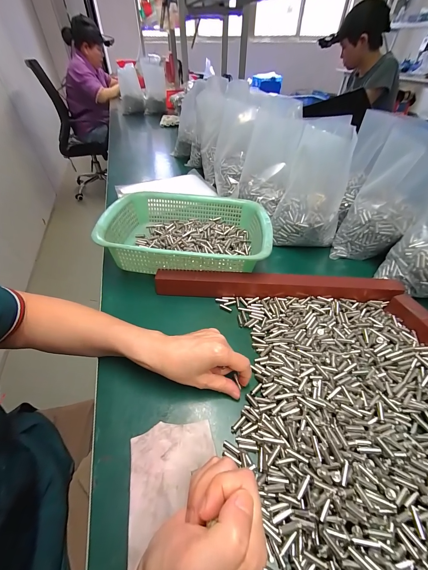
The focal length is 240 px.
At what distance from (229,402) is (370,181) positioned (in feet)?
1.54

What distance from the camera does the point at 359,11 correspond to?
106.6 cm

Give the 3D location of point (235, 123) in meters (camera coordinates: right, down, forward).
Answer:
(0.056, -0.424, 0.629)

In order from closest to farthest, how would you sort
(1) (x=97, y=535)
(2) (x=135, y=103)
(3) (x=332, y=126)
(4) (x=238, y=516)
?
1. (4) (x=238, y=516)
2. (1) (x=97, y=535)
3. (3) (x=332, y=126)
4. (2) (x=135, y=103)

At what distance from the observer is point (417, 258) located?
1.262 feet

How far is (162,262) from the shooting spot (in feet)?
1.30

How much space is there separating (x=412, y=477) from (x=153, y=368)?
0.27 m

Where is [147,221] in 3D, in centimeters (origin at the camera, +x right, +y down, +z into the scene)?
(-15.0, -14.4, 54.3)

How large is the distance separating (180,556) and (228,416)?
0.506 feet

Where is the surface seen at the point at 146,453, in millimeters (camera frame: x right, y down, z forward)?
(-68, 172, 244)

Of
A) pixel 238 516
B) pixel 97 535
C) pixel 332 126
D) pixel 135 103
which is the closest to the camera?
pixel 238 516

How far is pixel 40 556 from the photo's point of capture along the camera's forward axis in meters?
0.26

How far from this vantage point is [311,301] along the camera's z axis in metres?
0.39

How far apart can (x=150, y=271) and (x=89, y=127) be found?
212.8 cm

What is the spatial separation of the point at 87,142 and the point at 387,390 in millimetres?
2475

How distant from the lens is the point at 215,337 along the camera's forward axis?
0.921 ft

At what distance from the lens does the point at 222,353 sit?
0.866ft

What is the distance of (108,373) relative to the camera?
0.31 m

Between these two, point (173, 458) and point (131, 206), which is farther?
point (131, 206)

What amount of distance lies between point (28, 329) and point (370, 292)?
49.4 cm

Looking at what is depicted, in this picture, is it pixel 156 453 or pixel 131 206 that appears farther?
pixel 131 206

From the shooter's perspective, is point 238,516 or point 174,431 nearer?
point 238,516

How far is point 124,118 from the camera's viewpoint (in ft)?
4.58
